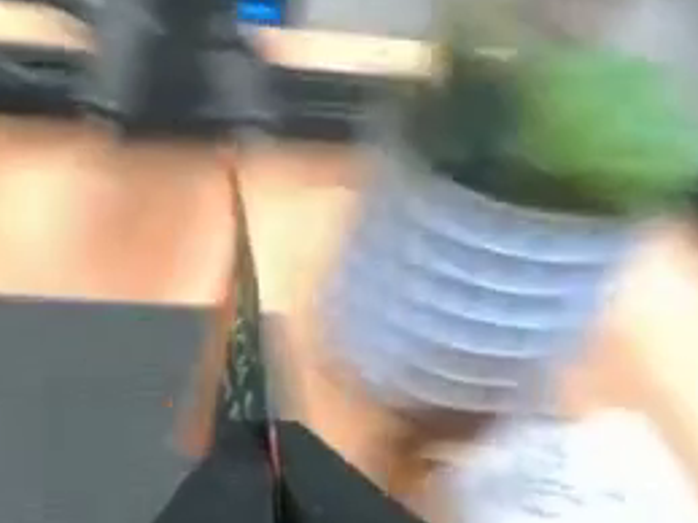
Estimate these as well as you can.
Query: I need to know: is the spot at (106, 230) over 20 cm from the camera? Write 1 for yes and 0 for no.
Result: 1
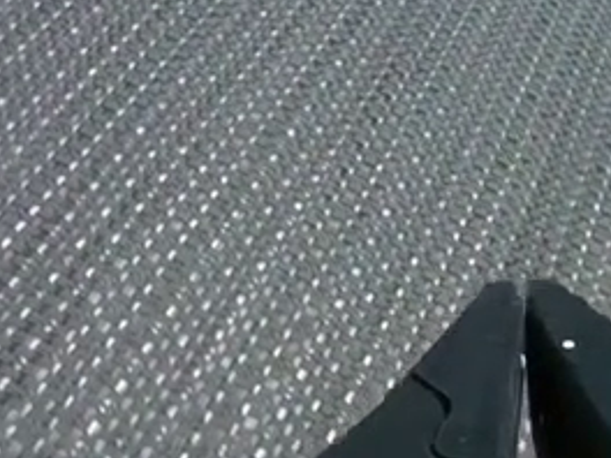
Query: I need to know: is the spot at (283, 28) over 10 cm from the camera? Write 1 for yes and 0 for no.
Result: 1
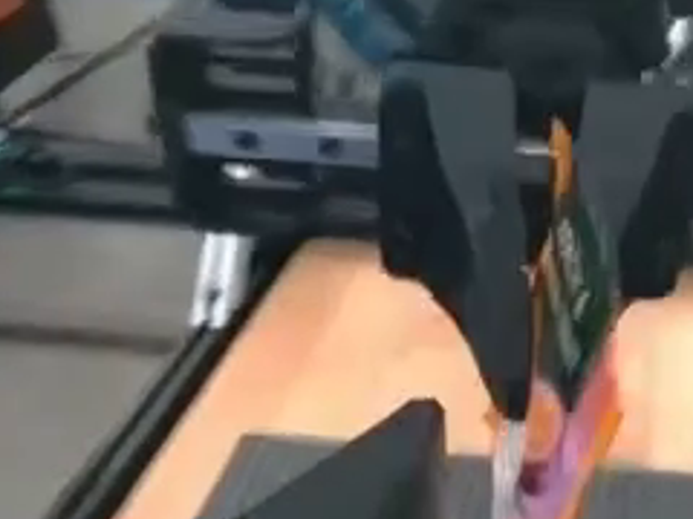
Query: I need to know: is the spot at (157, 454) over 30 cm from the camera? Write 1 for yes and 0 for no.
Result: 1
